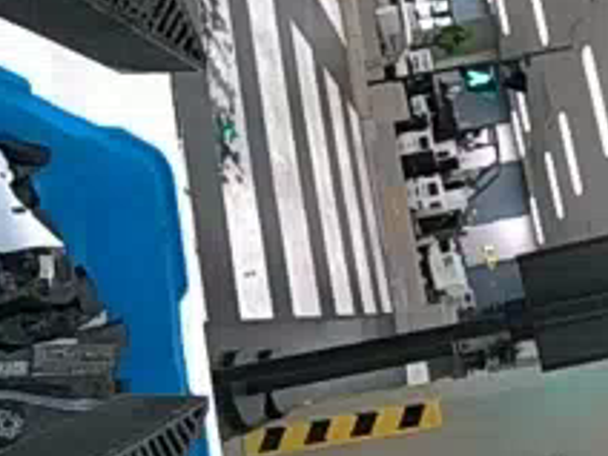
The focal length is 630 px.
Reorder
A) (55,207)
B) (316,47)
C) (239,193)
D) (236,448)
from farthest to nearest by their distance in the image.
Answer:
(316,47) > (239,193) > (236,448) > (55,207)

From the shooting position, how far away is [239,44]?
3.529 m

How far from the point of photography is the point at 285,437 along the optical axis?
2547 millimetres

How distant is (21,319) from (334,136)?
5230mm

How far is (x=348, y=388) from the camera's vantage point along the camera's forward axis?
4252 millimetres

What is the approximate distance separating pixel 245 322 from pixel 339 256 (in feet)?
6.845

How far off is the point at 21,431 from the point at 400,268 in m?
7.067

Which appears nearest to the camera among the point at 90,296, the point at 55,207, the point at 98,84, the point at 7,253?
the point at 7,253

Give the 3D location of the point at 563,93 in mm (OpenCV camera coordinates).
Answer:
(3138, -1652, 7138)

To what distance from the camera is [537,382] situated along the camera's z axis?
2.259 m

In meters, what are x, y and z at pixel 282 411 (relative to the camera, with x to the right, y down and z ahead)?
(-0.089, 0.867, 3.009)

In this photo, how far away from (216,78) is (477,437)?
2.002m

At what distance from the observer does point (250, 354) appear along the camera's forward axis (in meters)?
2.823

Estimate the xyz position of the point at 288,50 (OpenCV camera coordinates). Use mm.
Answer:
(-95, -1273, 4560)

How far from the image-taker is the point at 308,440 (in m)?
2.505

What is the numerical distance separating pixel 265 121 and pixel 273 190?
41.8 centimetres

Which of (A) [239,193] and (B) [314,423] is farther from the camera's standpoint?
(A) [239,193]

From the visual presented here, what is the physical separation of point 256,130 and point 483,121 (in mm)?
5062

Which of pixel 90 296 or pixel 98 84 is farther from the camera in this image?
pixel 98 84

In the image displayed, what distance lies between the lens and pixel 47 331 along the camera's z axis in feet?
1.374

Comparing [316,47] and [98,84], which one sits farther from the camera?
[316,47]

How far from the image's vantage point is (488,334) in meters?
1.616

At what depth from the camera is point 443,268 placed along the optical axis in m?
8.789
